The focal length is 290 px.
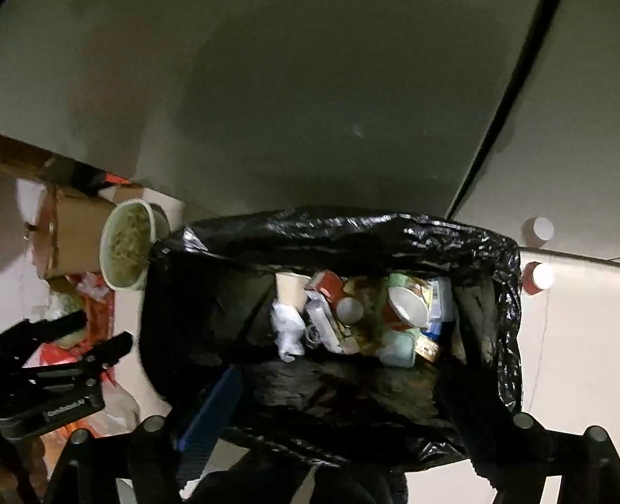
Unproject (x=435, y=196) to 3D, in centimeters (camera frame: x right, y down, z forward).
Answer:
(14.2, -6.6, 31.0)

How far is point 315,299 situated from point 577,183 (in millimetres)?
488

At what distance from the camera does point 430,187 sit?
0.935ft

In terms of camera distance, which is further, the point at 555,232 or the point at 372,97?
the point at 555,232

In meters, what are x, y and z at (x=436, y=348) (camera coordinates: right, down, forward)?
(0.233, 0.176, 0.483)

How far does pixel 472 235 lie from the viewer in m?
0.233

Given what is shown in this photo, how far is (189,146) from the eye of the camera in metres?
0.245

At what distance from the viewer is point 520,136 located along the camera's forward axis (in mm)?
152

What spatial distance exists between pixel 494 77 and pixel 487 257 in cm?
17.1

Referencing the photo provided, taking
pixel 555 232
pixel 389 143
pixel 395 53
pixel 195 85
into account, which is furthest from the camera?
pixel 555 232

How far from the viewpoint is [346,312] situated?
0.549m

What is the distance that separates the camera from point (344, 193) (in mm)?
348

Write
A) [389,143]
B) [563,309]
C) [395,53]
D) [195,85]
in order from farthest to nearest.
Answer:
1. [563,309]
2. [389,143]
3. [195,85]
4. [395,53]

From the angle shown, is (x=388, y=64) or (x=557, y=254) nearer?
(x=388, y=64)

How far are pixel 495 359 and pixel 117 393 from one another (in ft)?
3.700

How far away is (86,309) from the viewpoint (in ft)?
2.647

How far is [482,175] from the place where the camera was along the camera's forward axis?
0.749ft

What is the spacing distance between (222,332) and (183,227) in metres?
0.193

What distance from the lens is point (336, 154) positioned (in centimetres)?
24.6

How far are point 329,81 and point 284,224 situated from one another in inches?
5.98

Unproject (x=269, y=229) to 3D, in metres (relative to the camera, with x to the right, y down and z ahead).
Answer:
(-0.039, -0.022, 0.282)

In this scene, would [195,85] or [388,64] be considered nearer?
[388,64]

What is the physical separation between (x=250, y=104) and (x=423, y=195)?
0.219 meters
